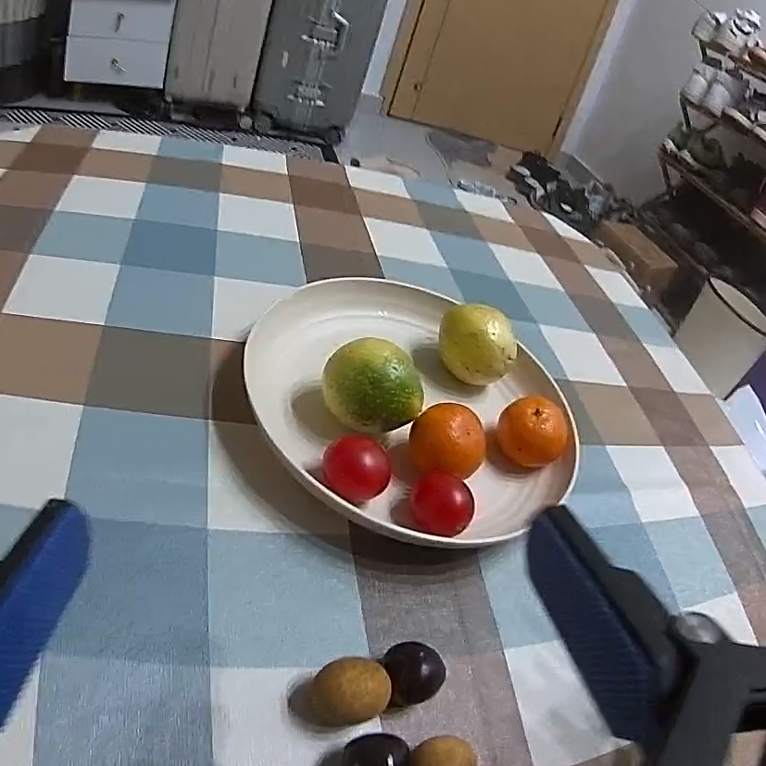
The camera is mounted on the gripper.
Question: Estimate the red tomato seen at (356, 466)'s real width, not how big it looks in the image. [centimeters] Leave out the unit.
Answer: 3.2

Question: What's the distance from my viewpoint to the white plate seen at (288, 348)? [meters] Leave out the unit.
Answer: 0.331

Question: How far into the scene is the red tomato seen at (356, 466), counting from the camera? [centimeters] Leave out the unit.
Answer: 25.2

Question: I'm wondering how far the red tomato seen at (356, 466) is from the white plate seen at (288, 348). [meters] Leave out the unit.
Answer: 0.100

